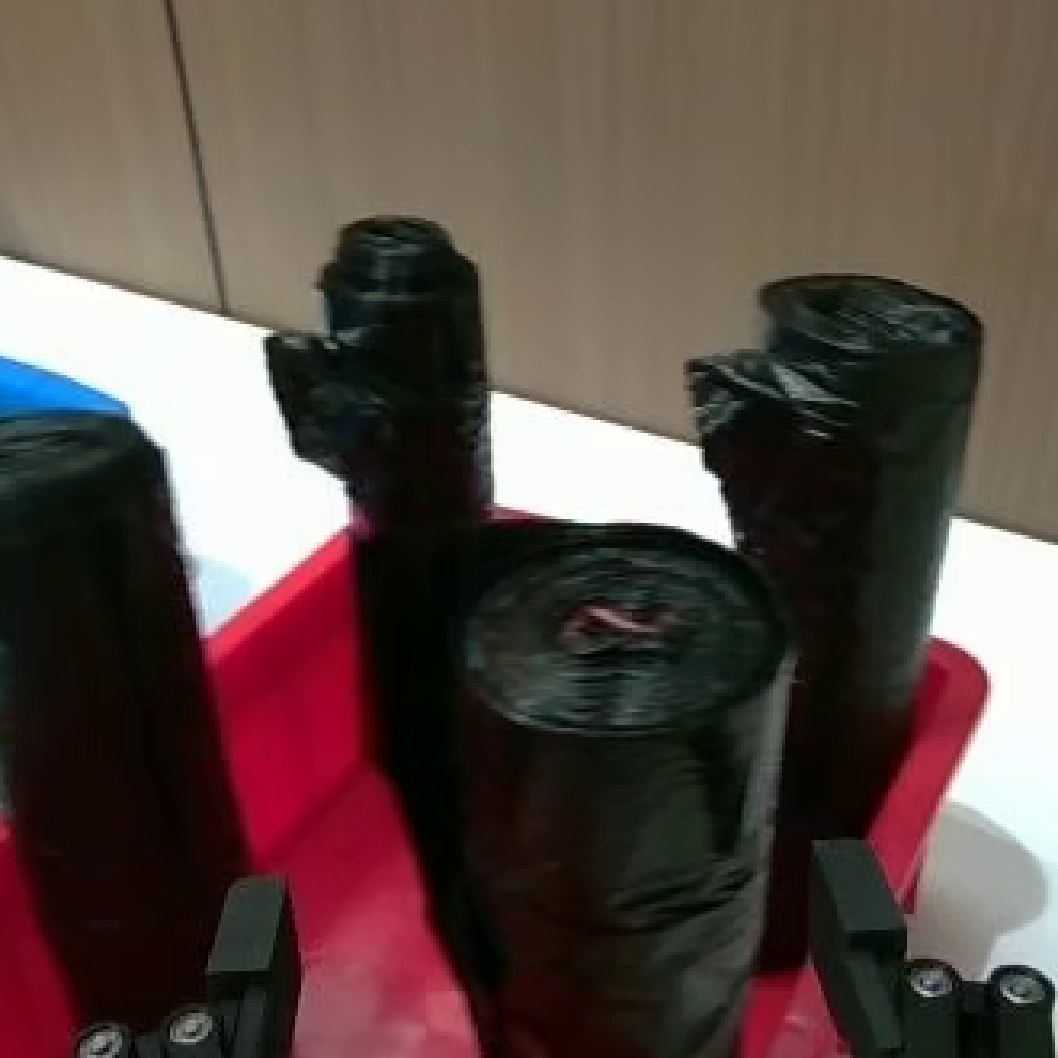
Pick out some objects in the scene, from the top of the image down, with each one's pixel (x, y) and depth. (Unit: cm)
- black garbage bag roll: [392, 399], 30.1 cm
- black garbage bag roll: [835, 450], 24.3 cm

